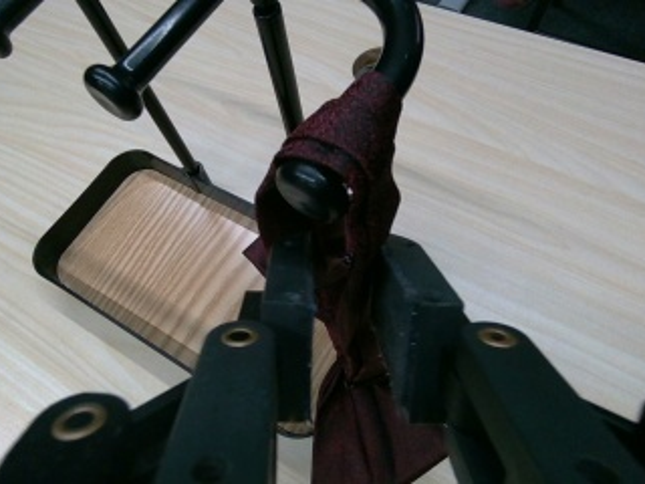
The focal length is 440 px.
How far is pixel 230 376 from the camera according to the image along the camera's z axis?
61mm

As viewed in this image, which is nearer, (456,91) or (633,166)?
(633,166)

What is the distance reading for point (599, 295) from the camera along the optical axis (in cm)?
25.8

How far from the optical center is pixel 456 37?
1.178ft

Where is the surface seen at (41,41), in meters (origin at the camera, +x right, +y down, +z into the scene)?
(-0.257, -0.184, 0.387)

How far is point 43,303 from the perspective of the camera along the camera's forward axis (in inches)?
10.74

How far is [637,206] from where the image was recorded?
282mm

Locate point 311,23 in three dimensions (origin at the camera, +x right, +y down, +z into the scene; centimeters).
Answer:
(-1.0, -18.9, 37.7)

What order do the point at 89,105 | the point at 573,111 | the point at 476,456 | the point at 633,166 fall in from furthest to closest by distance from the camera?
the point at 89,105 > the point at 573,111 > the point at 633,166 > the point at 476,456

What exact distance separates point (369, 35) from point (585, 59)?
167 mm

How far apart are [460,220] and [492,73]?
0.14m

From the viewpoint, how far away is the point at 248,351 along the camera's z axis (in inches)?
2.62

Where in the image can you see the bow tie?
[361, 303]

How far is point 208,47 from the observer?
371mm

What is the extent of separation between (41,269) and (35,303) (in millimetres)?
33

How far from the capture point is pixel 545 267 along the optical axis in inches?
10.52

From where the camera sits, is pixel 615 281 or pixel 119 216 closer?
pixel 615 281
